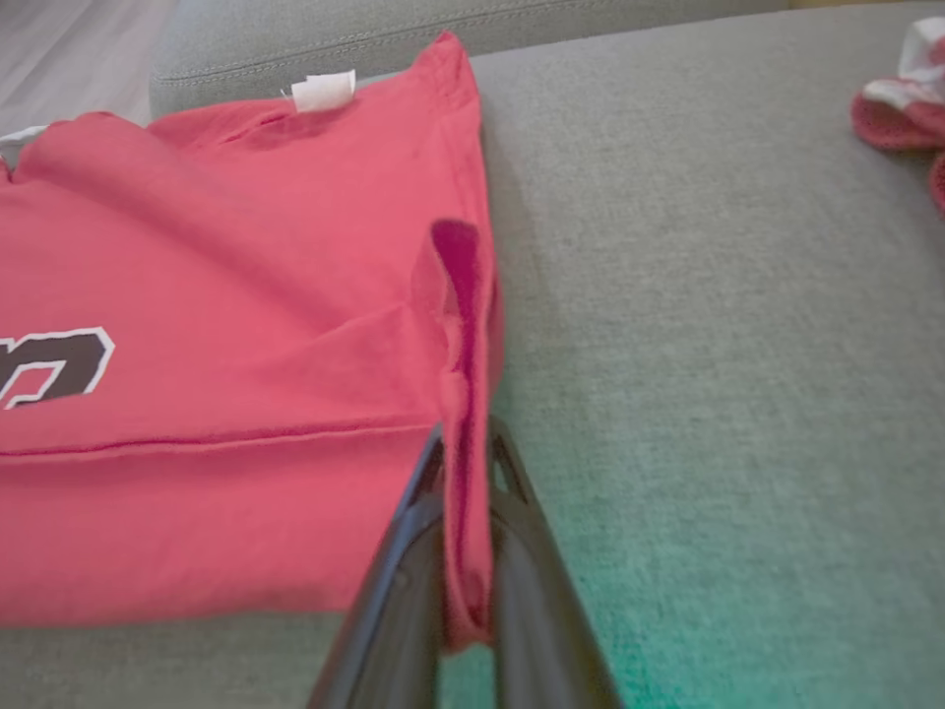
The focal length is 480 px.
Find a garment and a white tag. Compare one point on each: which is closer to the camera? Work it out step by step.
Garment: at (193, 306), depth ≈ 15.8 cm
White tag: at (325, 92), depth ≈ 20.9 cm
Compare the depths: 15.8 < 20.9
Answer: garment
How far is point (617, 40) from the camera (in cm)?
24.8
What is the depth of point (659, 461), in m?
0.12
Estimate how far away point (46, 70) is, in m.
1.33
